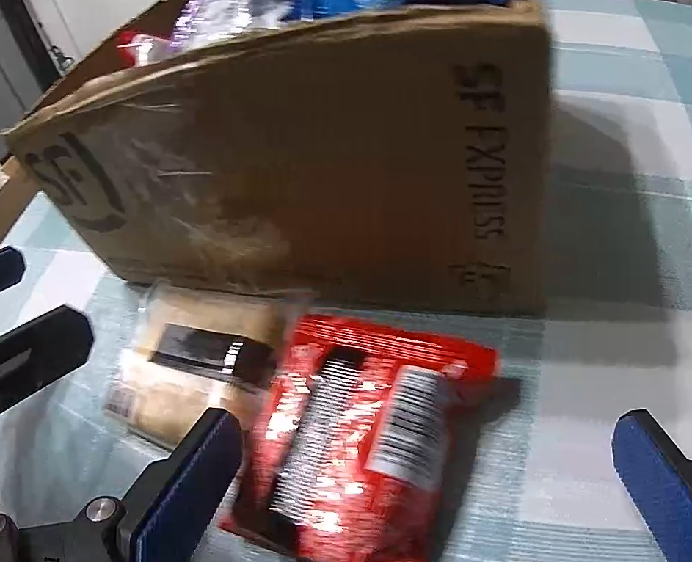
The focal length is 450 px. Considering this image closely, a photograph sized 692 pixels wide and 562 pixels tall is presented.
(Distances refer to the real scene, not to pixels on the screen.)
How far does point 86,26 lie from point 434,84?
9.187ft

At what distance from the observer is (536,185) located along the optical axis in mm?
104

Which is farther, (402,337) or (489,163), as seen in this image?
(402,337)

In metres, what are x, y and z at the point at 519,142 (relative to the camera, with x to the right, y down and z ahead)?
(0.039, -0.032, 0.095)

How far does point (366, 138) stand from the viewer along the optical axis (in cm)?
10.7

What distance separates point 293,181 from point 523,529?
0.400ft

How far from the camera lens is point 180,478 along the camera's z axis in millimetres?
83

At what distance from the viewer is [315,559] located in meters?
0.10

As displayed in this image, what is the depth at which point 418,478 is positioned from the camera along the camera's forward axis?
11.0 centimetres

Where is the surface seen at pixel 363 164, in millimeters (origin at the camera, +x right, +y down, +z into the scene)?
(4, -30, 114)

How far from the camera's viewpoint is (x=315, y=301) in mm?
179

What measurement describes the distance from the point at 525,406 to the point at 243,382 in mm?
96

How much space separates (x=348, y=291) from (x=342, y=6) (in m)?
0.10

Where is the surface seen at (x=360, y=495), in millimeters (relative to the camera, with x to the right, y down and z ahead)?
(2, 55, 107)

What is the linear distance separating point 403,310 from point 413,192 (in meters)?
0.06

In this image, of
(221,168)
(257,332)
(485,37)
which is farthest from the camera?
(257,332)

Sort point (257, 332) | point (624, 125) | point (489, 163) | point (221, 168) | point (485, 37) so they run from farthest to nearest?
point (624, 125) > point (257, 332) > point (221, 168) > point (489, 163) > point (485, 37)

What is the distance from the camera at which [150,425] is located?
0.15 metres

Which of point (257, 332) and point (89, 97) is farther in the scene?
point (257, 332)

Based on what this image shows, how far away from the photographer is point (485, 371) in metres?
0.12

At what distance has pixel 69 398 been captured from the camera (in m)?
0.20

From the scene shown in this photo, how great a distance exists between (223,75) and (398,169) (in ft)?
0.17

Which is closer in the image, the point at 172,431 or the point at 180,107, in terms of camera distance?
the point at 180,107
